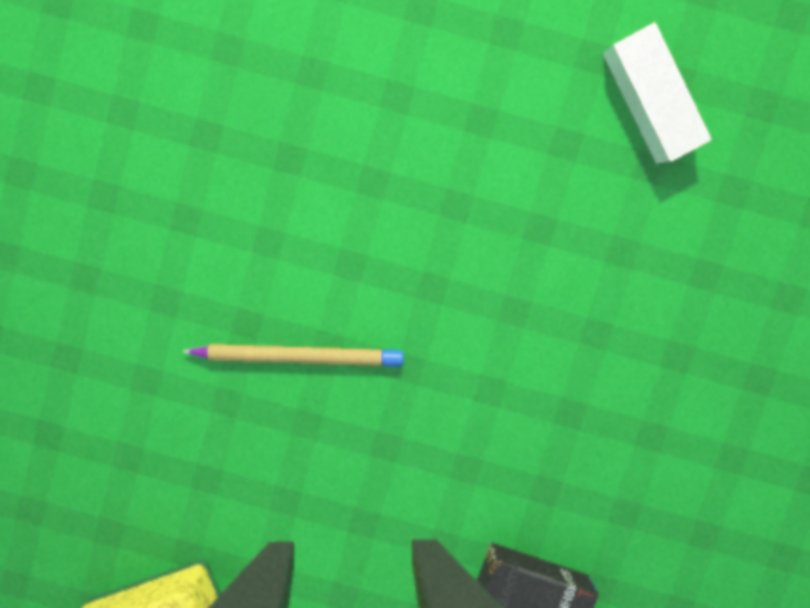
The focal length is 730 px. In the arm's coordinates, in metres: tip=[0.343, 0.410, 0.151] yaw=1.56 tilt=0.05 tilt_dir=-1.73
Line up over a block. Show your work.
Block: pixel (656, 95)
Where the gripper would land: (373, 347)
Offset right in the image ≈ 0.131 m
Offset up in the image ≈ 0.121 m
Image right, in the arm's axes = (cos(yaw), sin(yaw)) = (cos(1.56), sin(1.56)) = (0.011, 1.000)
Image up, in the arm's axes = (-sin(yaw), cos(yaw)) = (-1.000, 0.011)
Move = offset right × image right + offset up × image up = 0.131 × (0.011, 1.000) + 0.121 × (-1.000, 0.011) = (-0.120, 0.132) m
New position = tip + move = (0.343, 0.410) + (-0.120, 0.132) = (0.223, 0.542) m
Distance to move = √((-0.120)² + 0.132²) = 0.178 m
Lined up already (within 0.02 m)? 0.178 ≥ 0.02, so no
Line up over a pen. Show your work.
Pen: pixel (299, 355)
Where the gripper would land: (373, 347)
Offset right in the image ≈ -0.038 m
Offset up in the image ≈ -0.002 m
Image right, in the arm's axes = (cos(yaw), sin(yaw)) = (cos(1.56), sin(1.56)) = (0.011, 1.000)
Image up, in the arm's axes = (-sin(yaw), cos(yaw)) = (-1.000, 0.011)
Move = offset right × image right + offset up × image up = -0.038 × (0.011, 1.000) + (-0.002) × (-1.000, 0.011) = (0.002, -0.038) m
New position = tip + move = (0.343, 0.410) + (0.002, -0.038) = (0.345, 0.372) m
Distance to move = √(0.002² + (-0.038)²) = 0.038 m
Lined up already (within 0.02 m)? 0.038 ≥ 0.02, so no
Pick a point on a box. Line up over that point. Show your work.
Box: pixel (540, 597)
Where the gripper would land: (373, 347)
Offset right in the image ≈ 0.082 m
Offset up in the image ≈ -0.123 m
Image right, in the arm's axes = (cos(yaw), sin(yaw)) = (cos(1.56), sin(1.56)) = (0.011, 1.000)
Image up, in the arm's axes = (-sin(yaw), cos(yaw)) = (-1.000, 0.011)
Move = offset right × image right + offset up × image up = 0.082 × (0.011, 1.000) + (-0.123) × (-1.000, 0.011) = (0.124, 0.081) m
New position = tip + move = (0.343, 0.410) + (0.124, 0.081) = (0.467, 0.491) m
Distance to move = √(0.124² + 0.081²) = 0.148 m
Lined up already (within 0.02 m)? 0.148 ≥ 0.02, so no
